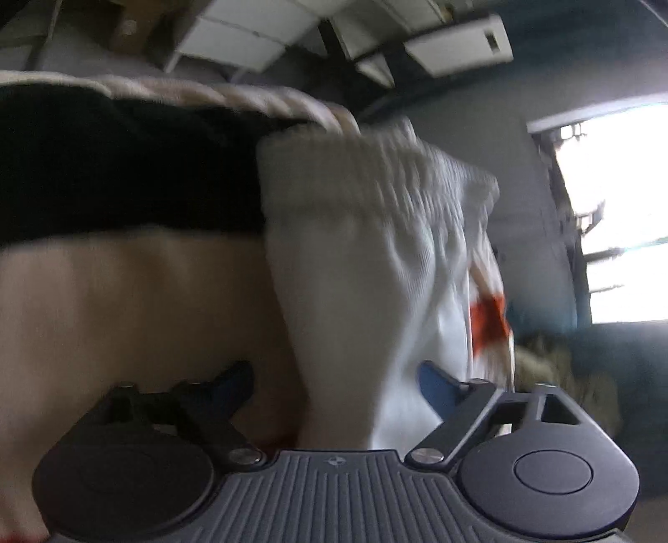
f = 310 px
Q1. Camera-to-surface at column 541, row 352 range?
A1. about 1.28 m

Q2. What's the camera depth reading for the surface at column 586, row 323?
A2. about 1.21 m

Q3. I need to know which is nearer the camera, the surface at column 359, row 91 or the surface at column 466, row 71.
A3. the surface at column 466, row 71

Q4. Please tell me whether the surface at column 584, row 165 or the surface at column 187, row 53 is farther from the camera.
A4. the surface at column 584, row 165

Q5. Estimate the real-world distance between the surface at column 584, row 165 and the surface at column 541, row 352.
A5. about 1.04 m

